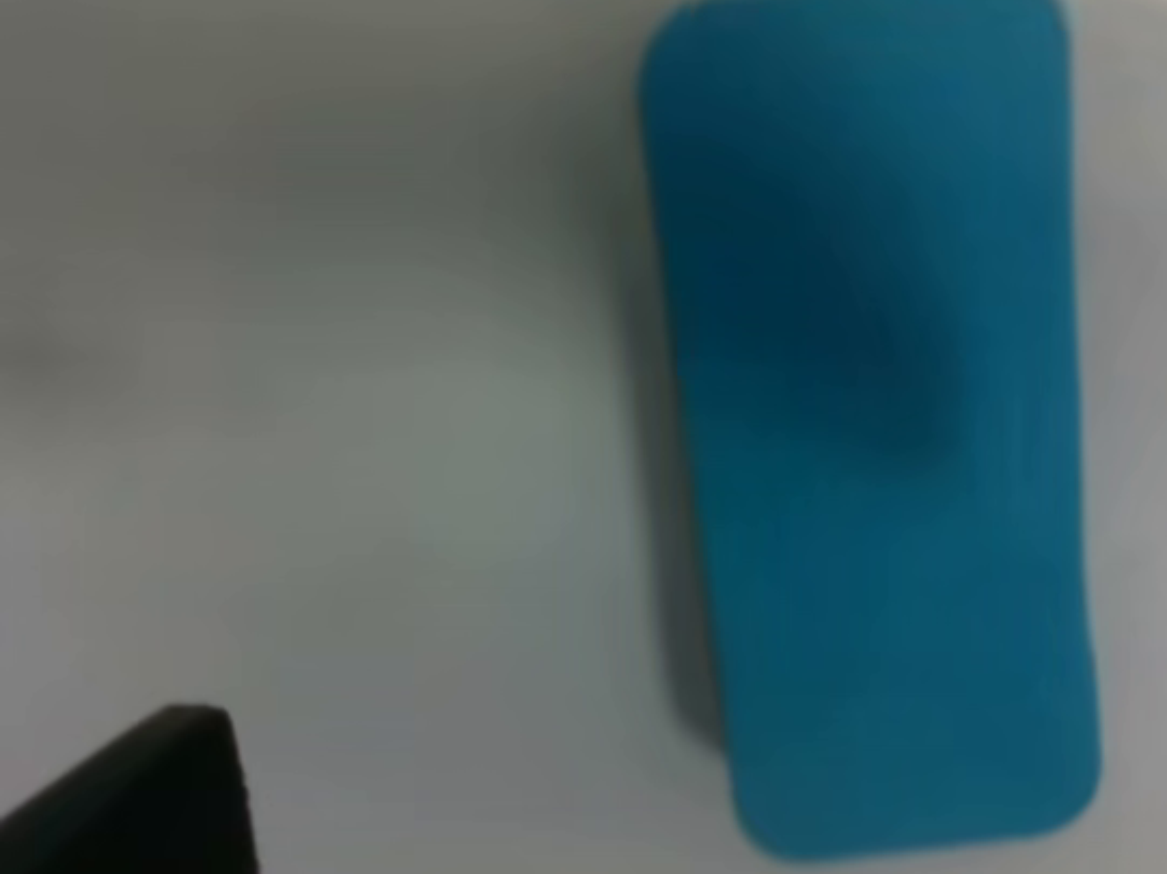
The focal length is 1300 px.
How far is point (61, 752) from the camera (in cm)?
19.6
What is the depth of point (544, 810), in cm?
19.9
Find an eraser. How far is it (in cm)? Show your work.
Location: (876, 404)
Opposite edges: (684, 437), (1080, 388)
Span in pixels = √((1080 - 684)² + (437 - 388)²) = 399 px
True span ≈ 5.1 cm
Distance = focal length · true span / span in pixels = 1300 · 5.1 / 399 = 16.6 cm
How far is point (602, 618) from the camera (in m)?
0.191
